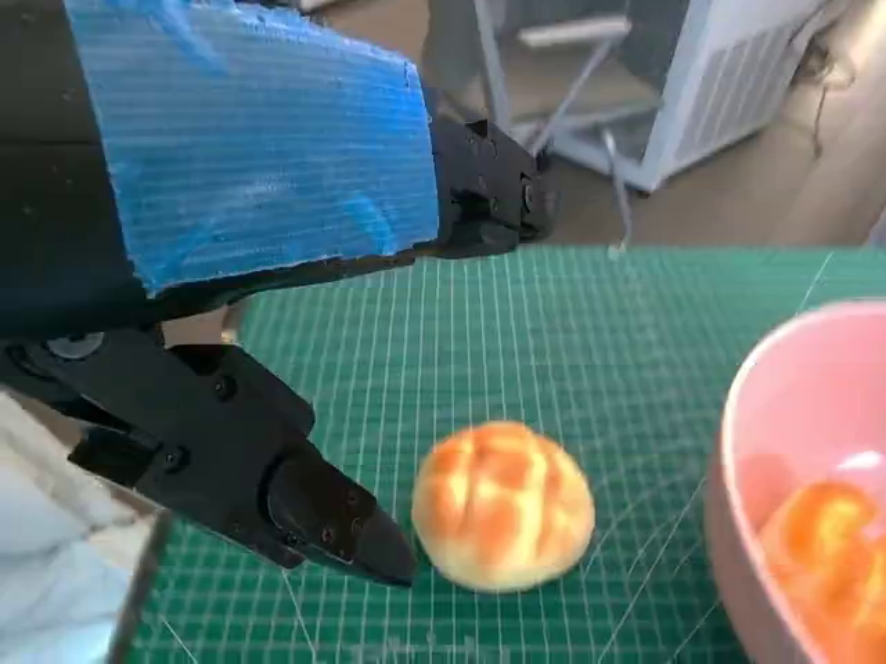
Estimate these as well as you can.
Would the bread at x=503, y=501 be too wide for fingers opened to 3 cm? Yes or no?
Yes
Keeping the bread where it is, which way must the pink bowl at x=805, y=414 be moved to reach it, right or left?
left
